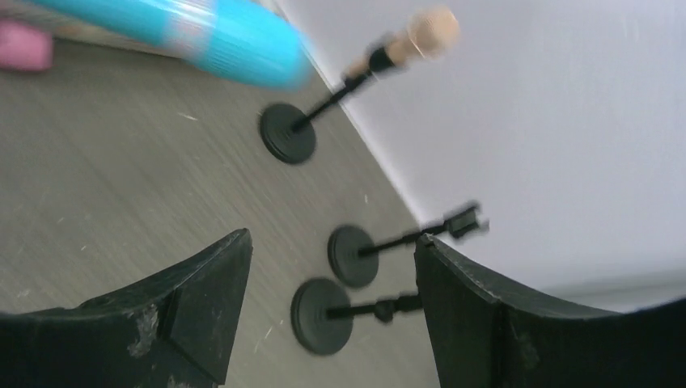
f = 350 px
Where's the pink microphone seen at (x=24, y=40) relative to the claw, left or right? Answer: Left.
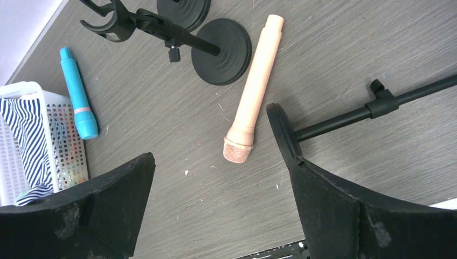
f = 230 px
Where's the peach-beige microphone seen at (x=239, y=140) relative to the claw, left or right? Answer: Right.
